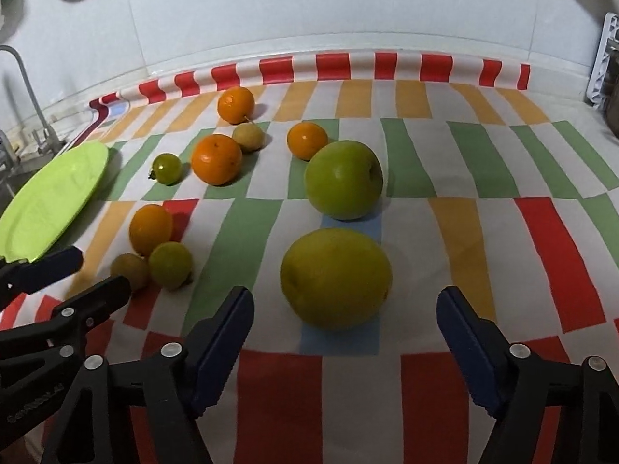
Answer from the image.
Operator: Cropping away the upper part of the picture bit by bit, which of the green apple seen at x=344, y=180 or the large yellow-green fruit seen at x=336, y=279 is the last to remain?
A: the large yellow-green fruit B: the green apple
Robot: A
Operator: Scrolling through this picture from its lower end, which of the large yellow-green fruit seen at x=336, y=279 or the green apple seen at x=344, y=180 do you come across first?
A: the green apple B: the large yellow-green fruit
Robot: B
